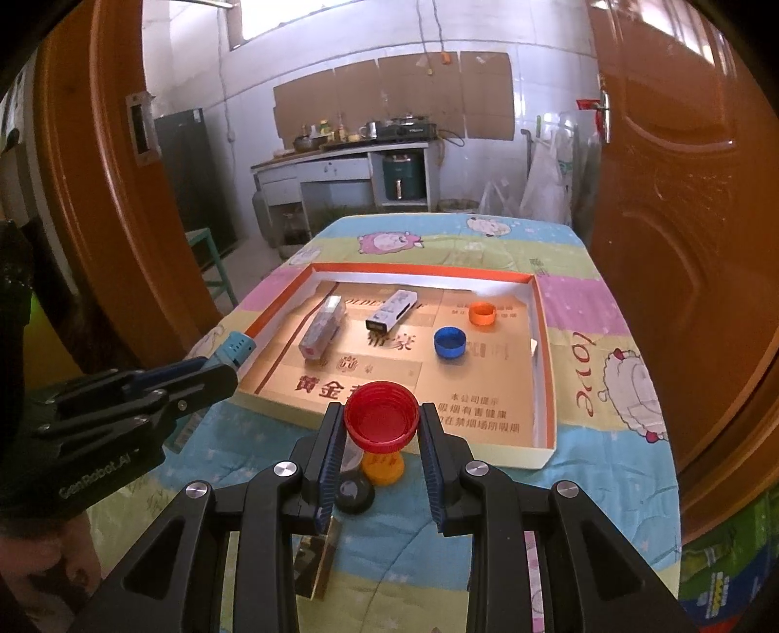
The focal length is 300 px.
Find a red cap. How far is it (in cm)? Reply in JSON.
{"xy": [382, 412], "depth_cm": 11.9}
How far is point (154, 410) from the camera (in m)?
0.095
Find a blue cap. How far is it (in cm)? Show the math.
Pixel: (450, 339)
Edges: (434, 342), (465, 342)
Size in pixels = 465 - 434 = 31 px
Physical size ≈ 3.0 cm
Depth = focal length * physical size / size in pixels = 300 * 3.0 / 31 = 29.0 cm
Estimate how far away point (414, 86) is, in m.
1.515
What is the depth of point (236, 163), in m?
2.229
